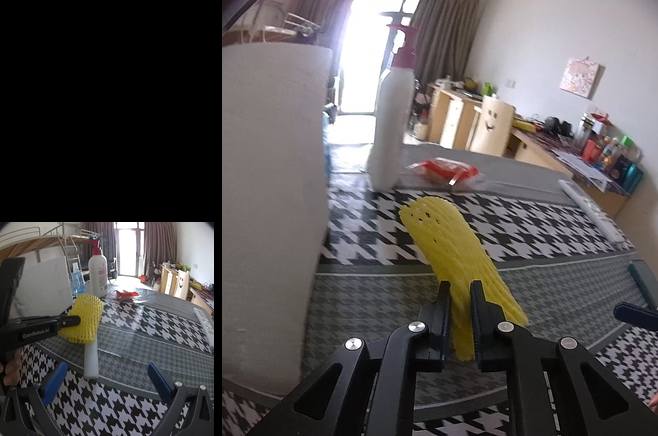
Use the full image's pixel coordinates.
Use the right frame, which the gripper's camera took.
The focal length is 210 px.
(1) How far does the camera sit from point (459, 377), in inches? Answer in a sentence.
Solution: The range from the camera to point (459, 377) is 4.2 in.
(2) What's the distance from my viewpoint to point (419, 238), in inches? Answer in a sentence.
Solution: The distance between the lens and point (419, 238) is 5.1 in.
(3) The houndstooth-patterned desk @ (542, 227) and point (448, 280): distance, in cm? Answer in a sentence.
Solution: The Euclidean distance from the houndstooth-patterned desk @ (542, 227) to point (448, 280) measures 20.1 cm.
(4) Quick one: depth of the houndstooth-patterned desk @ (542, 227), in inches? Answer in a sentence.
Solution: From where the picture was taken, the houndstooth-patterned desk @ (542, 227) is about 10.2 in away.
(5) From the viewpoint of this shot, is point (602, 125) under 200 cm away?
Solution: Yes.
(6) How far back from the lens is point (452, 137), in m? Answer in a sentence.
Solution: The distance between the lens and point (452, 137) is 1.704 m.
